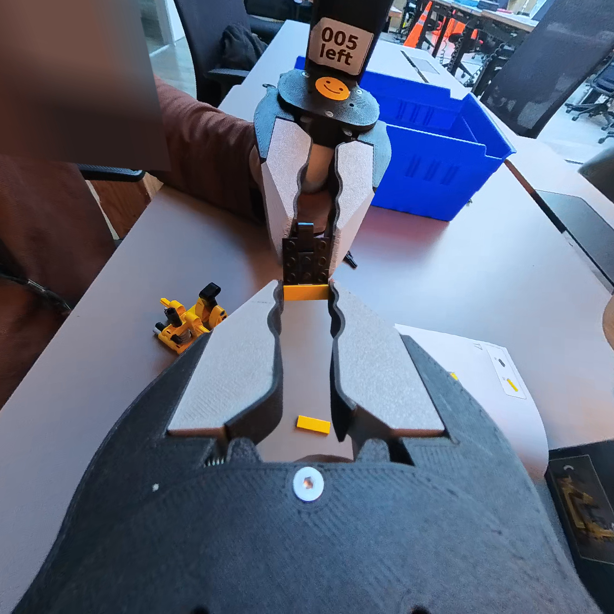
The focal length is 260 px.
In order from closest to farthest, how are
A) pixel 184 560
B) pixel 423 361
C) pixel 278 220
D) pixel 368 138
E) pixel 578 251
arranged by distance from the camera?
1. pixel 184 560
2. pixel 423 361
3. pixel 278 220
4. pixel 368 138
5. pixel 578 251

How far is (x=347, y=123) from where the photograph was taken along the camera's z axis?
0.174m

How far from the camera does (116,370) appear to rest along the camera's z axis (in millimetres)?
193

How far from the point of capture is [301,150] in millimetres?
161

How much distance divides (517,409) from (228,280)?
0.259 metres

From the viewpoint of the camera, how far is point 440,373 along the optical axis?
7.9cm

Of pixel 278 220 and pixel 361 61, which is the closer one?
pixel 278 220

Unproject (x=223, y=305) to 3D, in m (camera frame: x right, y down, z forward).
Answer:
(-0.078, -0.001, 0.240)

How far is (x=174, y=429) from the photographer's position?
0.063 meters

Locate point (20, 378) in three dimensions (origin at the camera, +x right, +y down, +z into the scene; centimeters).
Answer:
(-25.9, 6.4, 23.3)

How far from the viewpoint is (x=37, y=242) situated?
23.2 cm

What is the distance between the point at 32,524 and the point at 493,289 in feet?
1.398

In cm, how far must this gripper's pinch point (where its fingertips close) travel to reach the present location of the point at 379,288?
14.9

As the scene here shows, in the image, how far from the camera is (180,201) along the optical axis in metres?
0.319

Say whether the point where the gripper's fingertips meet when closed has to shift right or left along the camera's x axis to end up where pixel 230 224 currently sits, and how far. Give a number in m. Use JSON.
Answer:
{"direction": "left", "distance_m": 0.091}

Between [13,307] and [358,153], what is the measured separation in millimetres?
314

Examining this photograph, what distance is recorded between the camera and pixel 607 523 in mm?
149

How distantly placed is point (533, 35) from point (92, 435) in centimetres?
187.3

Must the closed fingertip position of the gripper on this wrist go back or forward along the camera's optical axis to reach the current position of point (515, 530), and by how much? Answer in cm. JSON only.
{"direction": "back", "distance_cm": 10.6}

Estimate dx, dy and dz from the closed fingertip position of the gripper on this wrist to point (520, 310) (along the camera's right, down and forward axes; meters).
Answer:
(0.238, 0.017, 0.135)

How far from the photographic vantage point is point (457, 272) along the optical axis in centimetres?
31.0

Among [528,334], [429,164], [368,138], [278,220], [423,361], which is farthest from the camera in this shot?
[429,164]

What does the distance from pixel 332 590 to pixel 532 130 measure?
1500mm

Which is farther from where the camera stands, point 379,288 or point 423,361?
point 379,288

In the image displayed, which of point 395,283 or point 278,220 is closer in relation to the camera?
point 278,220

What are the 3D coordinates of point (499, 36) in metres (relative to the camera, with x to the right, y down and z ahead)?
(1.894, -2.661, 2.532)

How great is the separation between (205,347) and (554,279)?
0.426 metres
